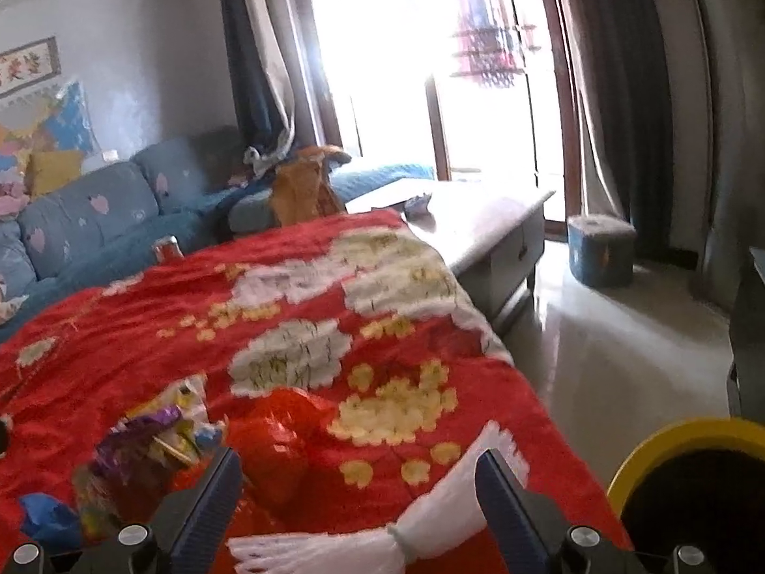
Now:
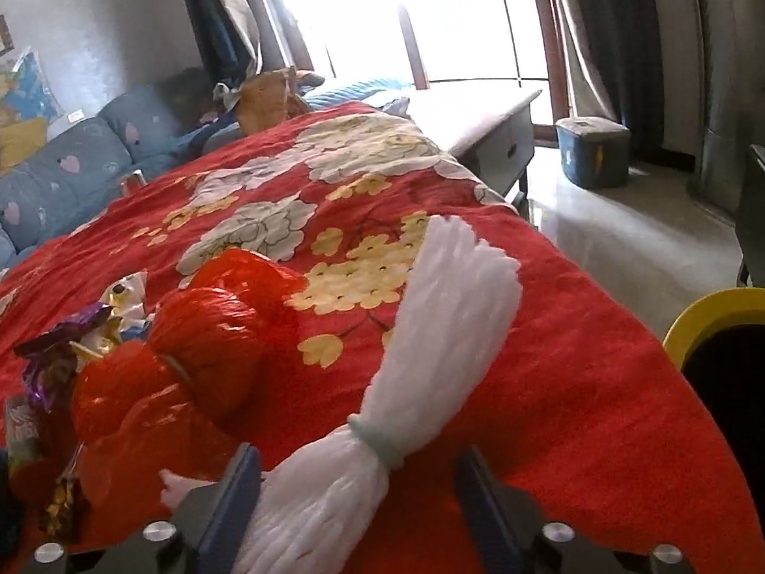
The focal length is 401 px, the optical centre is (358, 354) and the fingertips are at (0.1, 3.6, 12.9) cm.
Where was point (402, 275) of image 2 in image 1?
[418, 422]
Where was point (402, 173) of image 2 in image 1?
[425, 319]
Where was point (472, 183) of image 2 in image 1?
[480, 333]
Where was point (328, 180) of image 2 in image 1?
[362, 312]
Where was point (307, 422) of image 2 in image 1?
[344, 520]
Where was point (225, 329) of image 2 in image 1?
[276, 450]
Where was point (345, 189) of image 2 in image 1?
[376, 326]
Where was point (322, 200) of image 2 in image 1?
[357, 333]
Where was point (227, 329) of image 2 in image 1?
[278, 450]
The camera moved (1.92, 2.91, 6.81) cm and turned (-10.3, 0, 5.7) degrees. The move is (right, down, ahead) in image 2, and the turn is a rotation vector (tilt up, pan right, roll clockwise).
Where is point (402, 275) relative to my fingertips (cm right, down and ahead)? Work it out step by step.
In image 1: (418, 422)
Lens distortion: small
With the camera's turn undone = (418, 422) rotated by (10.3, 0, -5.7) degrees = (420, 343)
Shift in y = 343 - 275 = 68 px
Pixels from centre = 343 - 354 = -11 px
Depth = (focal length · move down - pixels from centre · move ahead) / shift = (401 · 2.91 - (-11) · 6.81) / 68 = (1166.91 - (-74.91)) / 68 = 1241.82 / 68 = 18.3 cm
Right of the camera = (x - centre x) · depth / focal length = (402 - 358) · 18.3 / 401 = 2.0 cm
Down from the camera = (y - centre y) · depth / focal length = (275 - 354) · 18.3 / 401 = -3.6 cm
From the fingertips = (right, down, depth) - fingertips = (2.0, -3.6, 18.3) - (0.1, 3.6, 12.9) = (1.9, -7.2, 5.4) cm
Would closing now pinch that exact spot? no
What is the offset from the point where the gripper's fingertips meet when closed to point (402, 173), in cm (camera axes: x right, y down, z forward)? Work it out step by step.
In image 1: (425, 319)
Lens distortion: too large to triangulate
Depth by eye ≈ 25.7 cm
Right of the camera ≈ 3.0 cm
Down from the camera ≈ -12.6 cm
From the fingertips = (right, down, depth) - fingertips = (3.0, -12.6, 25.7) - (0.1, 3.6, 12.9) = (2.9, -16.2, 12.8) cm
Would closing now pinch that exact spot? no
